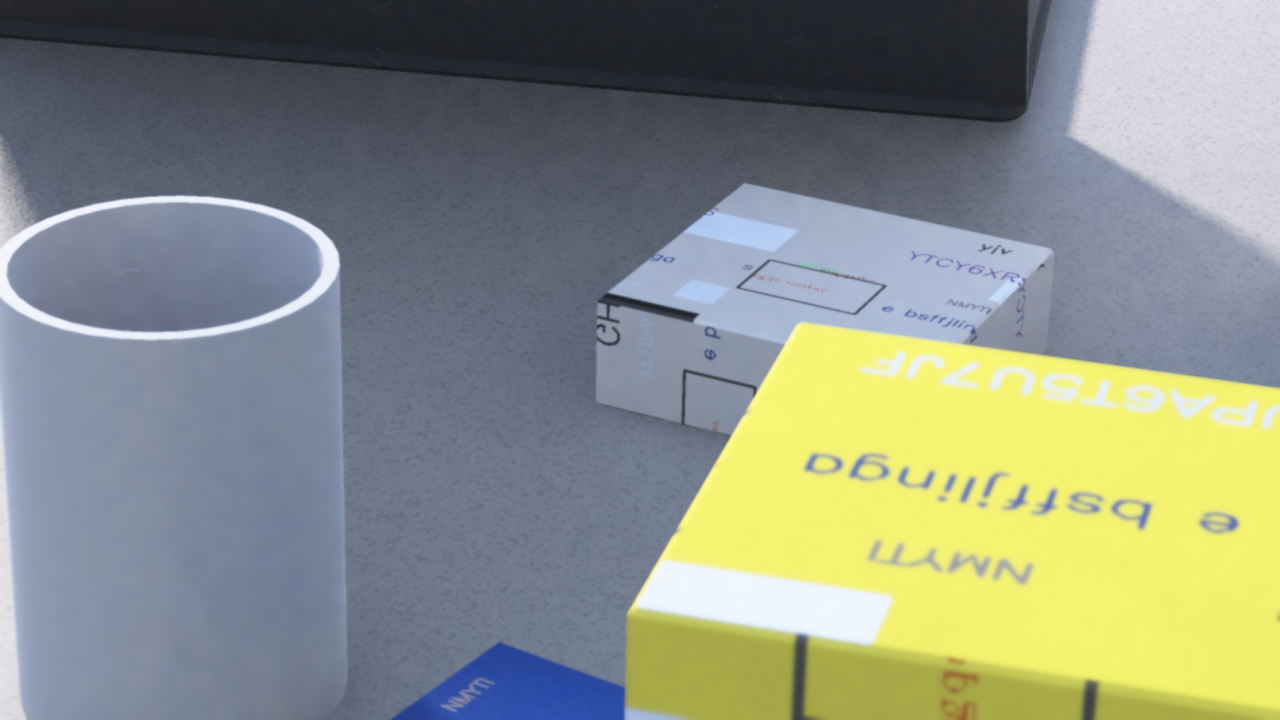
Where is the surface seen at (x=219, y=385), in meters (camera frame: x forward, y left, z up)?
(0.680, 0.080, -0.005)

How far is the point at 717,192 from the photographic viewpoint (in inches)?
38.74

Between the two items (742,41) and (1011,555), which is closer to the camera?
(1011,555)

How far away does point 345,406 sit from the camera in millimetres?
861

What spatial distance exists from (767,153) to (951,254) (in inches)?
5.56

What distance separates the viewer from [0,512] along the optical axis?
2.657 feet

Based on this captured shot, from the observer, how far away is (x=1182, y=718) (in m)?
0.351

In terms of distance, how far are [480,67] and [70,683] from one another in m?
0.379

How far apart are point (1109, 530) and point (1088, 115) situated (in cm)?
67.0

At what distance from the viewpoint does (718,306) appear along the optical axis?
84.9 centimetres

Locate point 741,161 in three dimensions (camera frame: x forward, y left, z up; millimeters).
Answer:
(1004, -29, 56)

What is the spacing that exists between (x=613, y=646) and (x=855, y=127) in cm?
30.5

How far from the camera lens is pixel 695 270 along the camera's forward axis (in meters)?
0.867

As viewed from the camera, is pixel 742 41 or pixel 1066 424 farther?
pixel 742 41

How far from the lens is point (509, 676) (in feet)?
2.376

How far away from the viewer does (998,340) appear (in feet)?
2.818

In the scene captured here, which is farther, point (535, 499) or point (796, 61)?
point (796, 61)

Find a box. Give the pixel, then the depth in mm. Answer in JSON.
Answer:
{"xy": [789, 273], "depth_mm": 867}
